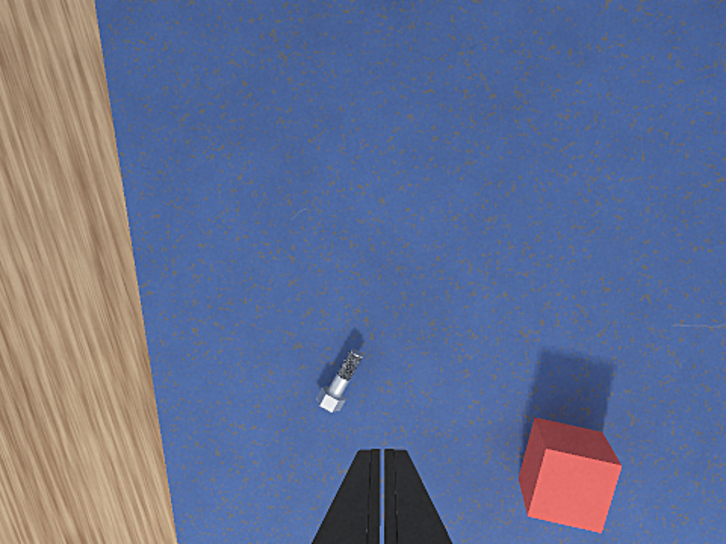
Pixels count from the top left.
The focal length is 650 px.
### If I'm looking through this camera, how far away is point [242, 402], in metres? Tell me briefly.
Point [242, 402] appears at a camera distance of 0.269m.

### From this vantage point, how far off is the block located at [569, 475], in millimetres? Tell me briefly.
The block located at [569, 475] appears at a camera distance of 230mm.

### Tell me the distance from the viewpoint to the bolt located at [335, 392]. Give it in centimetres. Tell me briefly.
The bolt located at [335, 392] is at a depth of 25.5cm.

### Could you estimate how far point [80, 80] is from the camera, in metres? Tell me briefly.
The camera is separated from point [80, 80] by 0.251m.

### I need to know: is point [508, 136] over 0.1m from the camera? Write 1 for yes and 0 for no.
1

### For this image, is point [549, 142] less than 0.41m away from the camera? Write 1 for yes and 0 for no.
1

